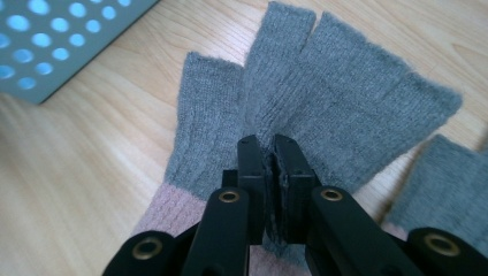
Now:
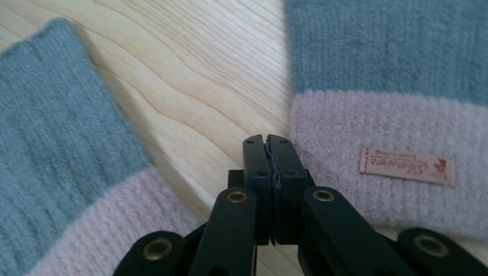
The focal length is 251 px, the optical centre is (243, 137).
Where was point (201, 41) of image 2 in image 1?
hidden
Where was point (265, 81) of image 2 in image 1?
hidden
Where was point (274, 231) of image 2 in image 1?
on the gripper
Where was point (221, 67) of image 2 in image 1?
hidden
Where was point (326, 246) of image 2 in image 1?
on the gripper
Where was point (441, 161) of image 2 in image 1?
out of view
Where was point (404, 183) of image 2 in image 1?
out of view
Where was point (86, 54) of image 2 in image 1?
hidden
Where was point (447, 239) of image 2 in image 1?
on the gripper
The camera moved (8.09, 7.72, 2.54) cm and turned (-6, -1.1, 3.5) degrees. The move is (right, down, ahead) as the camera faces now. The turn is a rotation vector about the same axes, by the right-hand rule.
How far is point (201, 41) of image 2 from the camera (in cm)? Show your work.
Same point in image 1: hidden, so can't triangulate
Estimated depth ≈ 13.0 cm
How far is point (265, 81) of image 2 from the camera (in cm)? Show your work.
Same point in image 1: hidden, so can't triangulate
Estimated depth ≈ 12.3 cm
